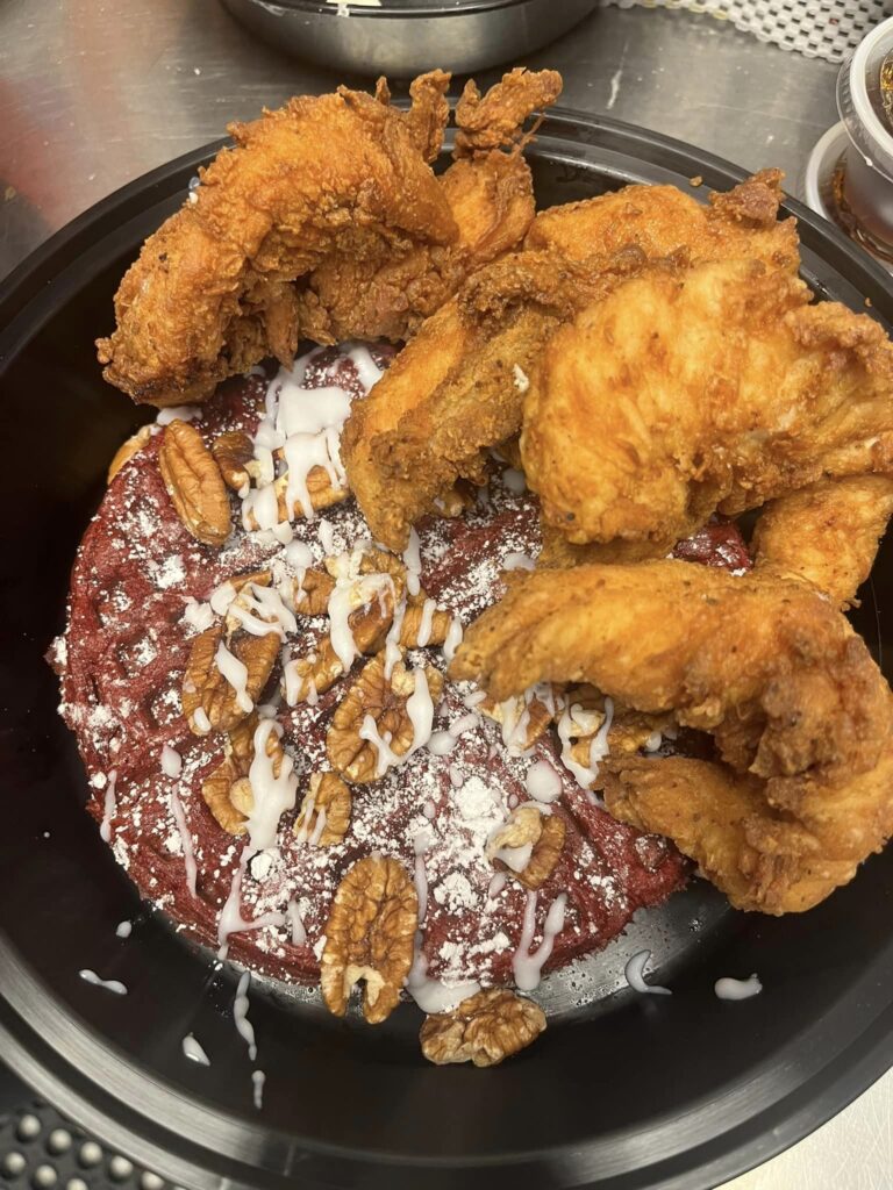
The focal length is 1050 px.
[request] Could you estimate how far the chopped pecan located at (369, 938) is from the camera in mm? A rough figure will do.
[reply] I'd estimate 216 millimetres.
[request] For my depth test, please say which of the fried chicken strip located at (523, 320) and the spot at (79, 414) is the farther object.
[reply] The spot at (79, 414) sits farther back.
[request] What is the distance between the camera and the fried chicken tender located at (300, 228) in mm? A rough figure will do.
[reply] Close to 220 millimetres.
